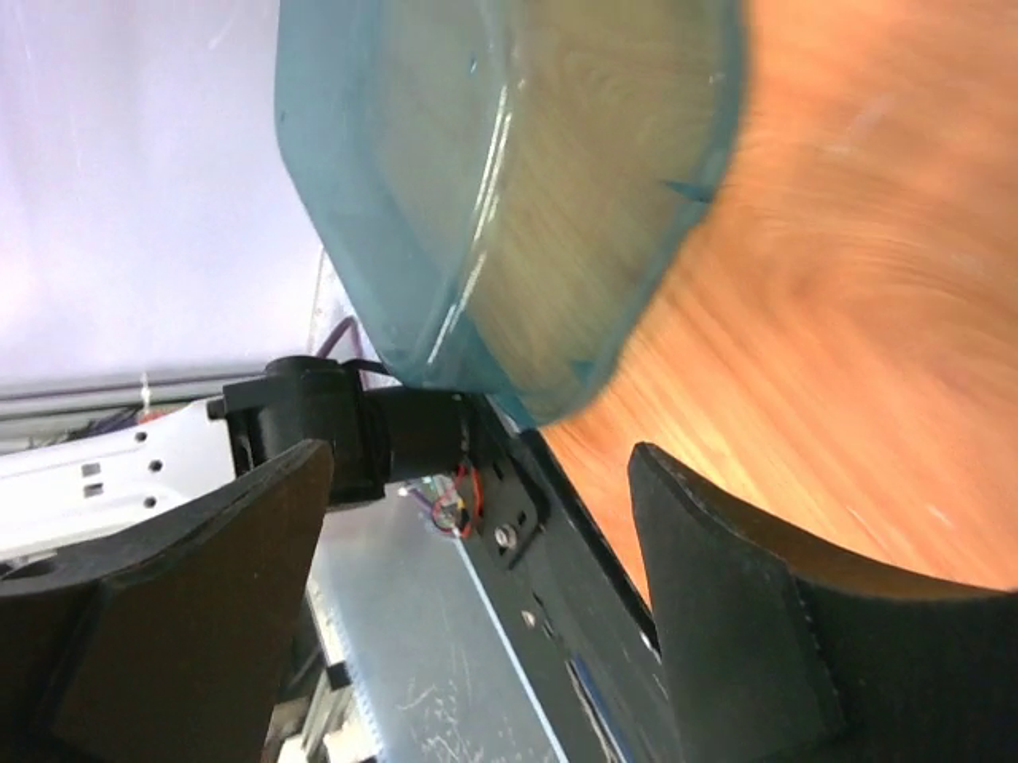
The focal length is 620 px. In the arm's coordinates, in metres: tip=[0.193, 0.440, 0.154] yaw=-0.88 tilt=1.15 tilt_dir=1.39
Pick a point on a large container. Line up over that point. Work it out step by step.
Large container: pixel (422, 107)
Where the gripper would land: (778, 414)
Offset right in the picture ≈ -0.271 m
Offset up in the picture ≈ 0.180 m
Picture right, in the arm's axes = (cos(yaw), sin(yaw)) = (cos(-0.88), sin(-0.88)) = (0.637, -0.771)
Picture up, in the arm's axes = (-sin(yaw), cos(yaw)) = (0.771, 0.637)
Move = offset right * picture right + offset up * picture up = -0.271 * (0.637, -0.771) + 0.180 * (0.771, 0.637) = (-0.034, 0.324) m
Target = tip + move = (0.193, 0.440) + (-0.034, 0.324) = (0.159, 0.764) m
Distance to move = sqrt((-0.034)^2 + 0.324^2) = 0.326 m
Lined up already (within 0.02 m)? 0.326 >= 0.02, so no
